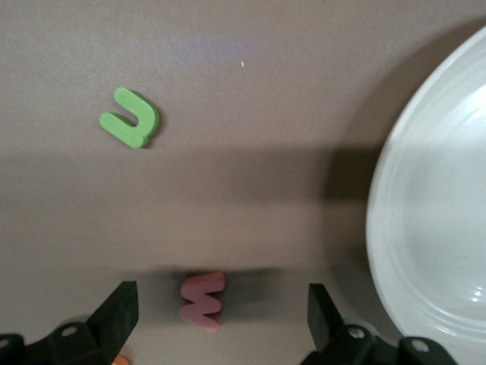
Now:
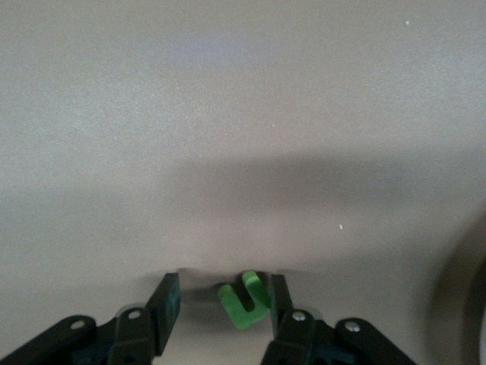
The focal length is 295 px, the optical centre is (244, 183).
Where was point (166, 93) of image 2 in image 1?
out of view
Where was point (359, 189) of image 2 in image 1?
[263, 24]
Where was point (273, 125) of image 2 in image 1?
out of view
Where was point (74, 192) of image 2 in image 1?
out of view
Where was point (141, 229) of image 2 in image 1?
[25, 47]
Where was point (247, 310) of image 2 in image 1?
moved
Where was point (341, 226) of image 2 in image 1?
[241, 65]
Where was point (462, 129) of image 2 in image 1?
out of view
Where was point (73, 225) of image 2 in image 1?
out of view
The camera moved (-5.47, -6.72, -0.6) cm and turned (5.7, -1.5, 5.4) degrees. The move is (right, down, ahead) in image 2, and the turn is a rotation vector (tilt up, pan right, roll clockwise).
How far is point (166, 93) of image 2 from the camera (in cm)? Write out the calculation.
In image 1: out of view, so can't triangulate
Estimated depth ≈ 15.1 cm
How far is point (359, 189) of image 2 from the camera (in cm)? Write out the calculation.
In image 1: (263, 24)
Lens distortion: small
With the camera's turn undone = (263, 24) rotated by (-5.7, 1.5, -5.4) degrees = (257, 58)
Disparity in y = 58 - 189 = -131 px
Pixels from centre = 58 - 183 = -125 px
Depth = (focal length · move down - pixels from centre · move ahead) / disparity = (295 · (-6.72) - (-125) · (-0.6)) / (-131) = (-1982.4 - 75) / (-131) = -2057.4 / (-131) = 15.7 cm
